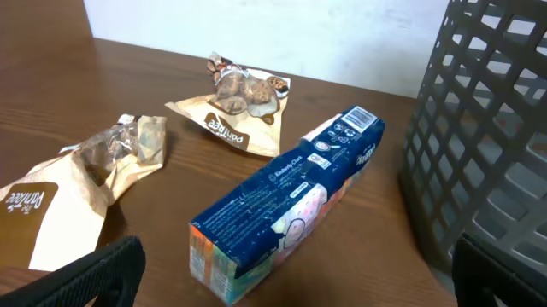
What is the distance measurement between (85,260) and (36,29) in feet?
2.142

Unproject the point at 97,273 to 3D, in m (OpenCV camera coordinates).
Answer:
(-0.047, 0.032, 0.072)

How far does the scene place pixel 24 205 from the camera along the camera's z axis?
0.229 metres

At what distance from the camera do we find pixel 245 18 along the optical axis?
56.6 centimetres

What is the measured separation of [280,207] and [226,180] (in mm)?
133

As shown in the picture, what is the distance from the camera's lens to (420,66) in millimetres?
553

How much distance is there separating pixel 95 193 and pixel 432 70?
34.5 centimetres

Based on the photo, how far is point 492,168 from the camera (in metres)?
0.186

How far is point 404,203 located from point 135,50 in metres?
0.619

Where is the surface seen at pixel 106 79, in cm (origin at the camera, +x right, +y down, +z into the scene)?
(-30.4, -13.4, 49.5)

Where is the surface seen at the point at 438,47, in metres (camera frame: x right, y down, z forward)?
(0.160, -0.105, 0.270)

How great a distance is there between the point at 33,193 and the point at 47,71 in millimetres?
379

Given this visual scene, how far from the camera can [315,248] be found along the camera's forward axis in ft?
0.907

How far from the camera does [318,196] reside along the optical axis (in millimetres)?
245

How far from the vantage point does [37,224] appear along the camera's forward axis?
0.714 feet

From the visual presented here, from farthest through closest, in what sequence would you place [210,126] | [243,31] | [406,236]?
[243,31] > [210,126] > [406,236]

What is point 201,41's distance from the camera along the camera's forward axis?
609 mm

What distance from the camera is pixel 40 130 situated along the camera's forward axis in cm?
36.7

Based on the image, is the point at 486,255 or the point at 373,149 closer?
the point at 486,255

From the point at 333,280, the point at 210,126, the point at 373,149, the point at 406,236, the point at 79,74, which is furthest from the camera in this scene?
the point at 79,74

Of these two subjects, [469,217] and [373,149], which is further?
[373,149]

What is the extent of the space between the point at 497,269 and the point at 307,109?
437mm
